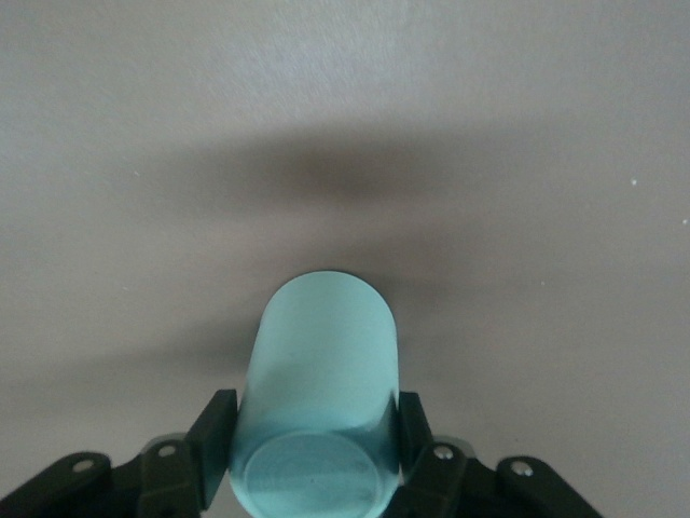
measured depth of the mint green cup near (320, 378)	13.4 centimetres
measured depth of pixel (219, 100)	17.1 centimetres
measured depth of pixel (271, 452)	12.3 centimetres
measured depth of pixel (147, 275)	19.8 centimetres
measured depth of pixel (576, 462)	23.5 centimetres
measured depth of pixel (113, 135)	17.6 centimetres
